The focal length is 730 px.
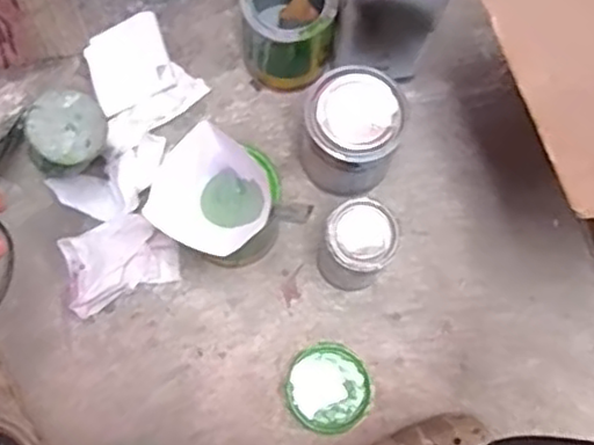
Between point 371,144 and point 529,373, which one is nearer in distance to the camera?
point 371,144

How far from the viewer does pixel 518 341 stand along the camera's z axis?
0.81 metres

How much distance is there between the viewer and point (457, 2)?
2.978 ft

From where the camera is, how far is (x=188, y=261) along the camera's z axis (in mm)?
812

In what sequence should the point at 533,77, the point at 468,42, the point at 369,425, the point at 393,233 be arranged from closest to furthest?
the point at 533,77
the point at 393,233
the point at 369,425
the point at 468,42

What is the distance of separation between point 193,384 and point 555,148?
0.44 metres

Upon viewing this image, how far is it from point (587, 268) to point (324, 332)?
0.30 meters

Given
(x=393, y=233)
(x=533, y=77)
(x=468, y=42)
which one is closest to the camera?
(x=533, y=77)

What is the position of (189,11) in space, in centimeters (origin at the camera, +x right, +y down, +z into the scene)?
(-13.6, -26.8, 90.7)

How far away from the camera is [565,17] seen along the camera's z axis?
62.1 cm

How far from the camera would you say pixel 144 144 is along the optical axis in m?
0.83

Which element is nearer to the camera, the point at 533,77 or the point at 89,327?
the point at 533,77

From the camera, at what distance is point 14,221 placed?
819mm

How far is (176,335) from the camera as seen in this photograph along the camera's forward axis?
80.2 cm

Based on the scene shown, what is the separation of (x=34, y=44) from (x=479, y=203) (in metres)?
0.56

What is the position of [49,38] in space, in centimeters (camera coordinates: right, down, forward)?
(-29.8, -22.1, 85.4)

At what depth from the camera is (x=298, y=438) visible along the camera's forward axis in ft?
2.56

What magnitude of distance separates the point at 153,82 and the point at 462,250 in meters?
0.41

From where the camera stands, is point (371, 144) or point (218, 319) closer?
point (371, 144)

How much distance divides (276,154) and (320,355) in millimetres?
236

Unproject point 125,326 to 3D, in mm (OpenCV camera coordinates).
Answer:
(-190, 115, 798)

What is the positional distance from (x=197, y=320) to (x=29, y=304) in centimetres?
18.8

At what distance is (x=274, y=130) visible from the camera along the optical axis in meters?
0.87
